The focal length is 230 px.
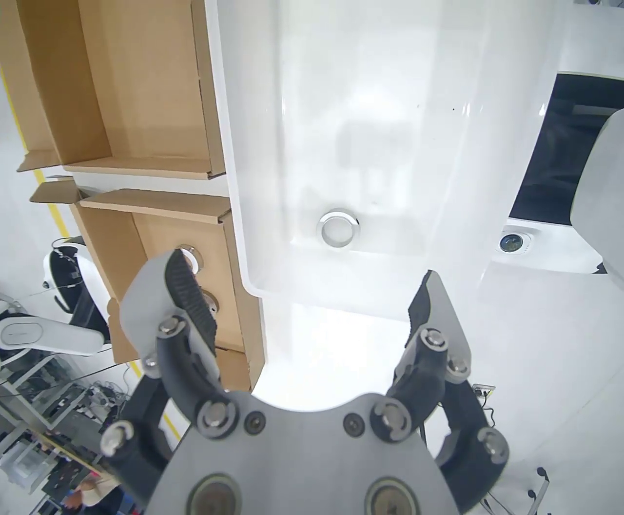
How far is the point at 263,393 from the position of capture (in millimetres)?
506

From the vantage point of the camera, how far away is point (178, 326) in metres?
0.075

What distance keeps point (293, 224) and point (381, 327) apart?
19.4 centimetres

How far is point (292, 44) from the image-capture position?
0.665ft

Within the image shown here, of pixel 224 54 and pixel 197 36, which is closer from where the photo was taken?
pixel 224 54

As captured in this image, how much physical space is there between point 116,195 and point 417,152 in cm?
36.9

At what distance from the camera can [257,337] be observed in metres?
0.381

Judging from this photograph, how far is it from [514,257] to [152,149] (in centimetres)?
44.7

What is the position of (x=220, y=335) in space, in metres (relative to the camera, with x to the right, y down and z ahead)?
(-0.161, 0.143, 0.441)

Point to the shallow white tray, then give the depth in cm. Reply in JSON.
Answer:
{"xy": [380, 97], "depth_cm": 20.5}

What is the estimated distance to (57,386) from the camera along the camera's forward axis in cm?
298.7

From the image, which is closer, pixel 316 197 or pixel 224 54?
pixel 224 54

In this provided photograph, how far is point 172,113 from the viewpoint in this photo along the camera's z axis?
0.853 feet

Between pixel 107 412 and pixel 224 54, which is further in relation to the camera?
pixel 107 412

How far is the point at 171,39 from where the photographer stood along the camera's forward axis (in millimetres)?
220

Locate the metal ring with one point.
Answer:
(337,227)

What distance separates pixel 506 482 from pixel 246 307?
122.40 inches

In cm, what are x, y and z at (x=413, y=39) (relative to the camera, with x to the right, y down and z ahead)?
(9.0, -18.3, 17.9)

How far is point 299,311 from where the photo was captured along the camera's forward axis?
359 mm
